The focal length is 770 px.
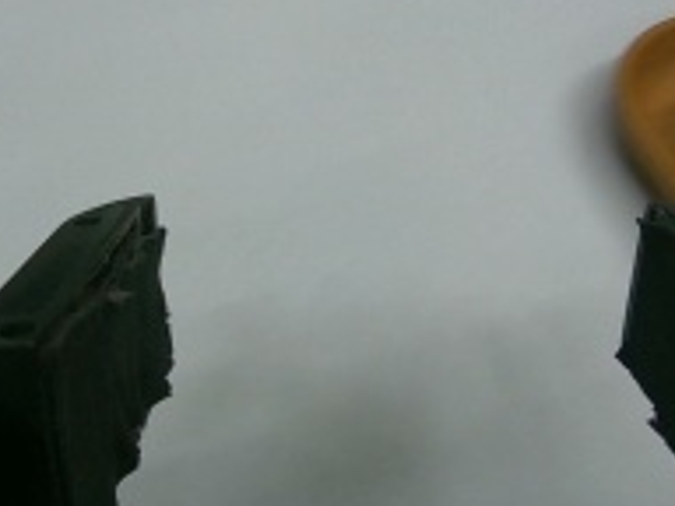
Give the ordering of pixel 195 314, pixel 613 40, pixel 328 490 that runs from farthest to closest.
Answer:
pixel 613 40 > pixel 195 314 > pixel 328 490

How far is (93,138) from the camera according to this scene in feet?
0.648

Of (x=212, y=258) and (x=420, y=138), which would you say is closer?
(x=212, y=258)

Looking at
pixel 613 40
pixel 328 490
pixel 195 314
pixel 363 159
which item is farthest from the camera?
pixel 613 40

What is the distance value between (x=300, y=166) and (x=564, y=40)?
3.46 inches

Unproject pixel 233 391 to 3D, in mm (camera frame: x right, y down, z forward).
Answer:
(-21, 28, 155)

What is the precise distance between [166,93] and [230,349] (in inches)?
3.25

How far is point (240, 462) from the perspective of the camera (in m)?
0.147

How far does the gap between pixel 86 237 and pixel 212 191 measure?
9.9cm

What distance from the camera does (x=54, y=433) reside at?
7.0cm

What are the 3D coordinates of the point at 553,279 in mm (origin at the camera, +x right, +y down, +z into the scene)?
(48, 6, 170)

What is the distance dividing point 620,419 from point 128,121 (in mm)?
140

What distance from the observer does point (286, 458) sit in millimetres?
147

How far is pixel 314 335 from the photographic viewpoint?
16.3 centimetres

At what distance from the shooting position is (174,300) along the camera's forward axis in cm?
16.8

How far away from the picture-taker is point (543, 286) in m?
0.169

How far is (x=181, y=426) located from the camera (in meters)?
0.151

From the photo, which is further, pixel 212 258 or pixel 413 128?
pixel 413 128

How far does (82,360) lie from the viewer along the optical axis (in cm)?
7.4

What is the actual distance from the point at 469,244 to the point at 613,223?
0.114 feet

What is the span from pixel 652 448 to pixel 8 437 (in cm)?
12.0

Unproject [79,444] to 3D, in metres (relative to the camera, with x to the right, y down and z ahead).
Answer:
(-0.025, 0.018, 0.073)

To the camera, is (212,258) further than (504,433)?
Yes
